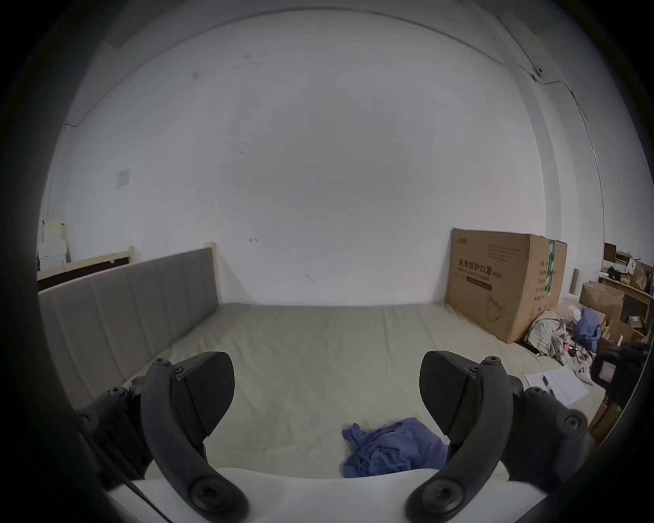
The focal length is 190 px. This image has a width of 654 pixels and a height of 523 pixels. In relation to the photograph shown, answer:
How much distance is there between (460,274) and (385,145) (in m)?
0.908

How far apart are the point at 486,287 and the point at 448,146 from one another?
91.4 cm

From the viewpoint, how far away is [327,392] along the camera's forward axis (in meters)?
0.469

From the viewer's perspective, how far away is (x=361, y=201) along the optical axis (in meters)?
1.052

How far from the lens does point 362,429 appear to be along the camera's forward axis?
0.337 metres

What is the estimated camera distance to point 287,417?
1.219 ft

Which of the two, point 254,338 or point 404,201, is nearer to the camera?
point 254,338

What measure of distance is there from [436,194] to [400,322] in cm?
81.0

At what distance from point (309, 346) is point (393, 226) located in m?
0.803

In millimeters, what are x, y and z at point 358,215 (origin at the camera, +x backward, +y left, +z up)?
(-1067, -175, 265)

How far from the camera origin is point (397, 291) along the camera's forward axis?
1.145m

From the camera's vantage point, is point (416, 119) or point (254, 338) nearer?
point (254, 338)

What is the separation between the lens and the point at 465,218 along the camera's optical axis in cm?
106.0

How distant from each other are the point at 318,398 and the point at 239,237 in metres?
0.960

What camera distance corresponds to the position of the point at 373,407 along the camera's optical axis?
40.6cm

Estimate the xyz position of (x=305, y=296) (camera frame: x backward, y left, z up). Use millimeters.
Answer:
(-1139, 134, -204)

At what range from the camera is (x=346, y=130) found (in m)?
0.968

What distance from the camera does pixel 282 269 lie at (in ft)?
3.649

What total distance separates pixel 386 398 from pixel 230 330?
70.3cm

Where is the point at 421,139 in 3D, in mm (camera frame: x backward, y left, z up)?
(-966, -592, 774)

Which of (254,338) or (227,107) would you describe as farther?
(227,107)

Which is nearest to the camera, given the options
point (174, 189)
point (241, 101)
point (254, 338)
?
point (254, 338)

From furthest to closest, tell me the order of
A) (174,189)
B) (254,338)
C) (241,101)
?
(174,189) → (241,101) → (254,338)
